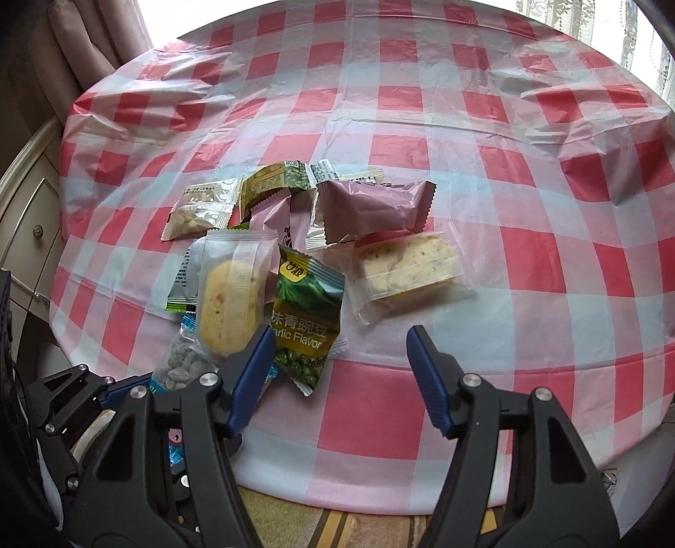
**Turn the picture upside down. Is the green pea packet seen at x=306, y=321 now to the right or left of the cracker pack?**
right

**If something is placed just left of the green pea packet seen at x=306, y=321 in the picture, is it on the side of the green pea packet seen at x=306, y=321 that faces the cracker pack?**
no

